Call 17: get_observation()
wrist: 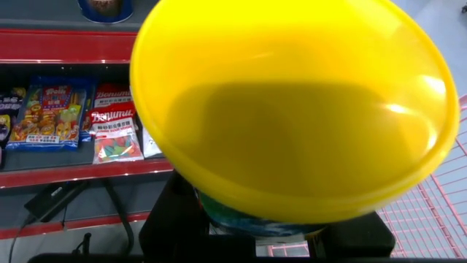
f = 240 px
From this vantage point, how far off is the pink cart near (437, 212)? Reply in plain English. Roughly 68.6 centimeters from the viewpoint.
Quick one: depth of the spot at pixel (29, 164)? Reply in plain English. Approximately 61.0 centimeters.
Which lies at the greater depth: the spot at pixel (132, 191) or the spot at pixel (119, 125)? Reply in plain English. Probably the spot at pixel (132, 191).
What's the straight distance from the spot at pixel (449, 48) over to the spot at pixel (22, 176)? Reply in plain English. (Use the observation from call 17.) Just about 294.0 centimeters.
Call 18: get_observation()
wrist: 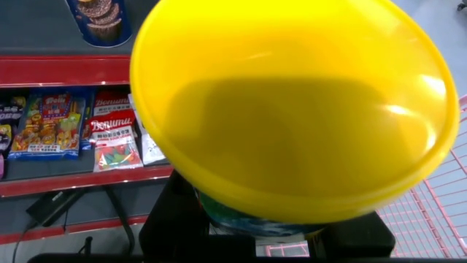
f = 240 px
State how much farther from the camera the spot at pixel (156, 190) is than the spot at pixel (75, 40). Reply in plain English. Just about 71.3 centimeters.
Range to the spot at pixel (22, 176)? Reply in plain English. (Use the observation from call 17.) 61.2 centimeters.
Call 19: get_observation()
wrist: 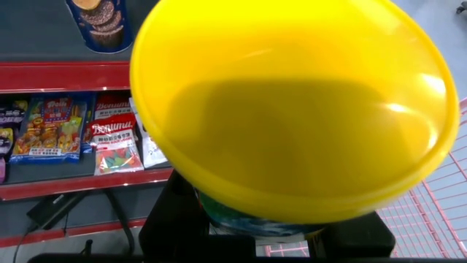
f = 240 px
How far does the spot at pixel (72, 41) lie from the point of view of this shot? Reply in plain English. Roughly 33.7 centimeters.
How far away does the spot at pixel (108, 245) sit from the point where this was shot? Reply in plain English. Its depth is about 96.7 centimeters.
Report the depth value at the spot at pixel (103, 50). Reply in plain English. Somewhere near 33.0 centimeters.
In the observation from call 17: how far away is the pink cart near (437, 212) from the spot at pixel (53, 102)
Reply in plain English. Approximately 113.2 centimeters.
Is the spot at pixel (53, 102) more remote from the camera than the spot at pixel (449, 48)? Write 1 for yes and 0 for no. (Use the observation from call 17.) 0
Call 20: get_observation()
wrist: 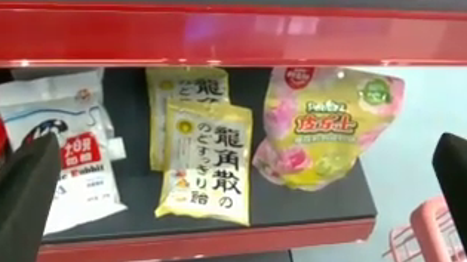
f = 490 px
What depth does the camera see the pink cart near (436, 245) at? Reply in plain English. It's about 49.1 centimeters away.
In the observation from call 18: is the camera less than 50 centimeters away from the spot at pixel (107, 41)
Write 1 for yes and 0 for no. 1
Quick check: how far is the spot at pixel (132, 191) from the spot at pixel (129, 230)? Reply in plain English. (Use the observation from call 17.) About 15.3 centimeters, straight-line.
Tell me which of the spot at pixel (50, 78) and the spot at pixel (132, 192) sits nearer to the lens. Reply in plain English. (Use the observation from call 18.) That would be the spot at pixel (50, 78).
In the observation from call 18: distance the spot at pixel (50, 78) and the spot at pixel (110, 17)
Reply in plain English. Straight line: 12.5 centimeters.
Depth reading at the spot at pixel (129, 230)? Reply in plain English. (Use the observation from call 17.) I'd say 95.1 centimeters.
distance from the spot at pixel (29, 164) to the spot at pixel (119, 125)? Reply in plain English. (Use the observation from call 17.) Just about 23.6 centimeters.
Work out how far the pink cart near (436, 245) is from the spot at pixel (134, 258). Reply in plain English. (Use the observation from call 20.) Close to 38.2 centimeters.
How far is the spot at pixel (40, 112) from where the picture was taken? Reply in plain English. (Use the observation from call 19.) 68.2 centimeters or so.
